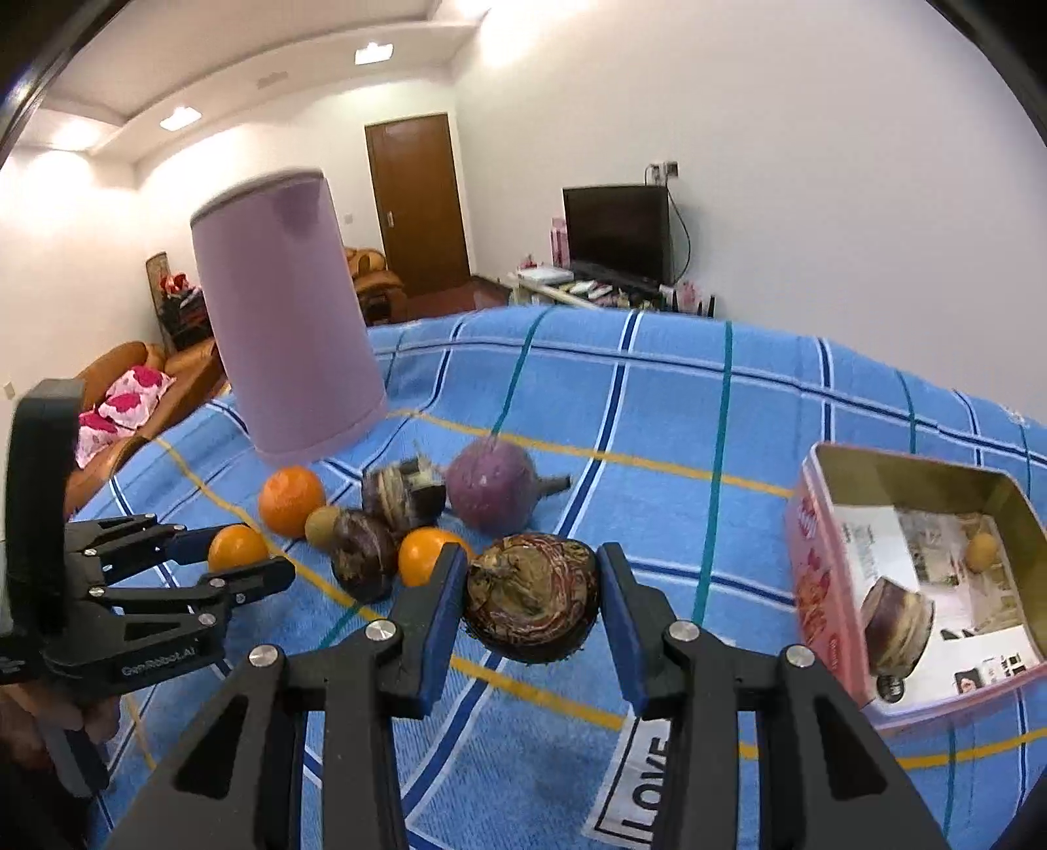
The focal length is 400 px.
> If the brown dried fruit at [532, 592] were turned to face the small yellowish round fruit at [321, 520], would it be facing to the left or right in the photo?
left
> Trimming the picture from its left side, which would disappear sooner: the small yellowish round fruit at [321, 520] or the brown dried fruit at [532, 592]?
the small yellowish round fruit
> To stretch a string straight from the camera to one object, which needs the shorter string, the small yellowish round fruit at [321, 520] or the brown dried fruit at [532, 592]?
the brown dried fruit
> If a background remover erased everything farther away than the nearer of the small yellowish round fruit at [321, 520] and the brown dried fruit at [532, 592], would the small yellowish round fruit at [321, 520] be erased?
yes
